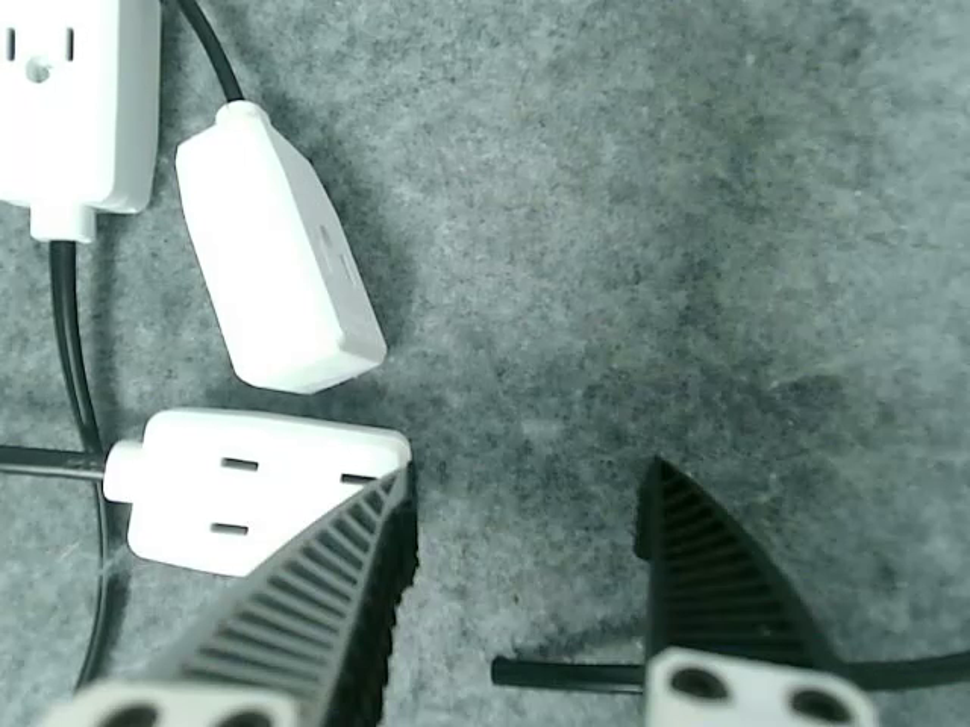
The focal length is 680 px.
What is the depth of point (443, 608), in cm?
14.8
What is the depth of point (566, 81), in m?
0.15
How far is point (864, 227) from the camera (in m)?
0.15
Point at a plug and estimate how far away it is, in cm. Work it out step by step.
Position in the image: (297, 321)
Endpoints: (219, 112), (321, 388)
Size in pixels = √((321 − 219)² + (388 − 112)²) = 294 px
True size ≈ 5.5 cm
Distance = focal length × true size ÷ size in pixels = 680 × 5.5 ÷ 294 = 12.7 cm
